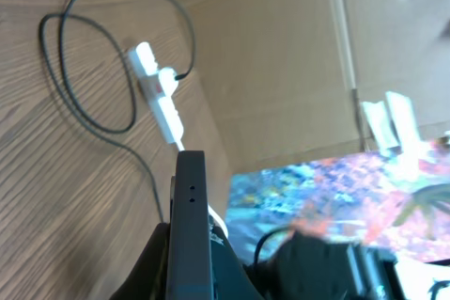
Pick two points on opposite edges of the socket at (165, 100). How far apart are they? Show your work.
Actual span ≈ 21.1 cm
Opposite edges: (143, 43), (181, 138)
Span in the image = sqrt((181 - 143)^2 + (138 - 43)^2) = 102 px
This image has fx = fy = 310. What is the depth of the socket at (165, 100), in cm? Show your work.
Depth = focal length * actual span / span in the image = 310 * 21.1 / 102 = 64.1 cm
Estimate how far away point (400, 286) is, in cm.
31.9
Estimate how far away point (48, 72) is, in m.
0.370
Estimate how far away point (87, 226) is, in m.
0.373
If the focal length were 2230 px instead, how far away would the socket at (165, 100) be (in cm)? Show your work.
Depth = focal length * actual span / span in the image = 2230 * 21.1 / 102 = 461.3 cm
